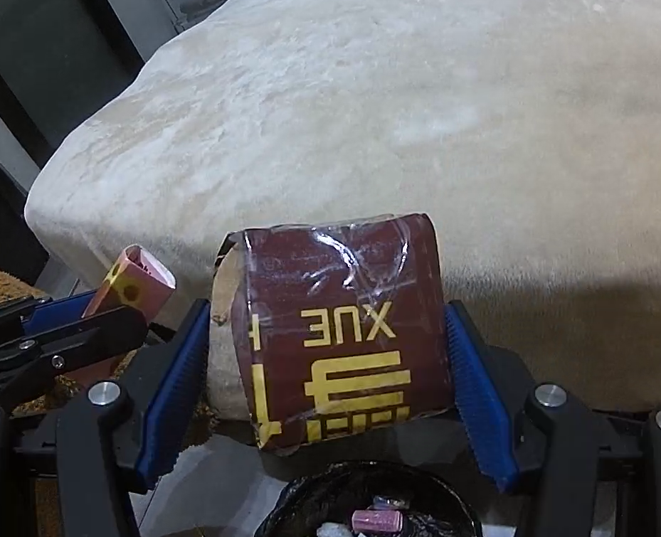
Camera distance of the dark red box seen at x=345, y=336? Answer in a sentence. The depth is 103 millimetres.
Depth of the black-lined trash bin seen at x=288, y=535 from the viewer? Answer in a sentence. I'd estimate 469 millimetres.
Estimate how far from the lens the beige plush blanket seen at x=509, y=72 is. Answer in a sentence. The beige plush blanket seen at x=509, y=72 sits about 263 millimetres away.
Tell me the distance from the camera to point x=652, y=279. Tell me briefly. Depth: 172 millimetres.
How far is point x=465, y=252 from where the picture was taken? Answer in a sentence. I'd estimate 216 millimetres.
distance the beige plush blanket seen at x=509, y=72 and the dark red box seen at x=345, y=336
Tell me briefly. Estimated: 249 millimetres.
